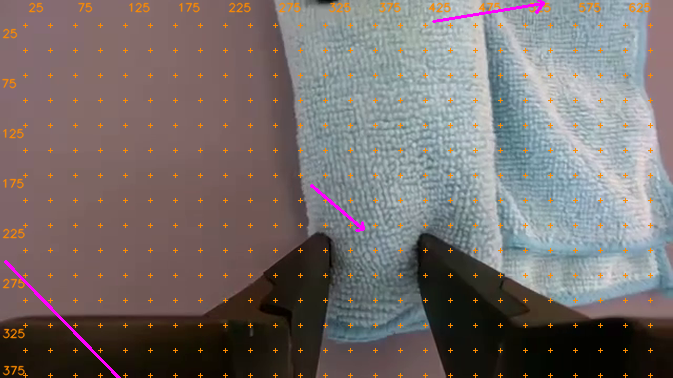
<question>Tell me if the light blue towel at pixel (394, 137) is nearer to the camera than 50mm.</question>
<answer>no</answer>
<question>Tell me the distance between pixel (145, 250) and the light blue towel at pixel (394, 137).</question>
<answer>89mm</answer>
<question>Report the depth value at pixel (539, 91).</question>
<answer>133mm</answer>
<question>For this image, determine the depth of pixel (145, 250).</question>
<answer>113mm</answer>
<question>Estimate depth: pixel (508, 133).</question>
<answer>132mm</answer>
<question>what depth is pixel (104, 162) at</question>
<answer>116mm</answer>
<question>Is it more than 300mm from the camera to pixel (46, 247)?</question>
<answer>no</answer>
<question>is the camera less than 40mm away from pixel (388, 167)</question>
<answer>no</answer>
